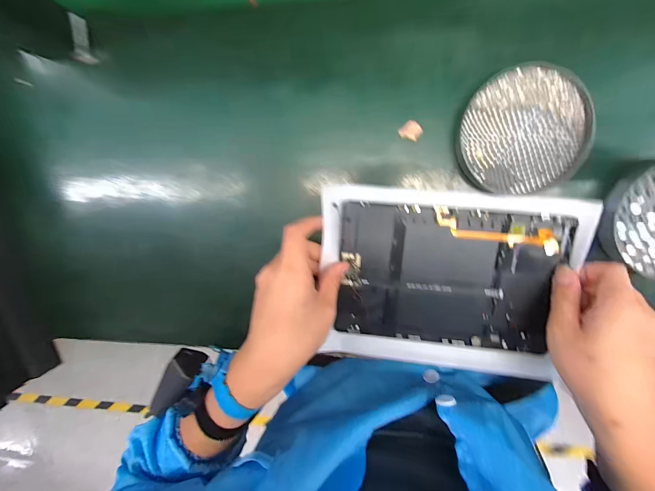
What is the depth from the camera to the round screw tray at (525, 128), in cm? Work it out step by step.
Opposite edges: (456, 130), (594, 130)
Actual span parallel to the image plane ≈ 13.4 cm
Apparent span = 594 - 456 = 138 px
Focal length ≈ 280 px
Distance from the camera = focal length · actual span / apparent span = 280 · 13.4 / 138 = 27.2 cm
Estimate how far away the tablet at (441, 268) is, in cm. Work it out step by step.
Opposite edges: (338, 239), (569, 262)
Actual span parallel to the image plane ≈ 25.8 cm
Apparent span = √((569 - 338)² + (262 - 239)²) = 232 px
Distance from the camera = focal length · actual span / apparent span = 280 · 25.8 / 232 = 31.1 cm
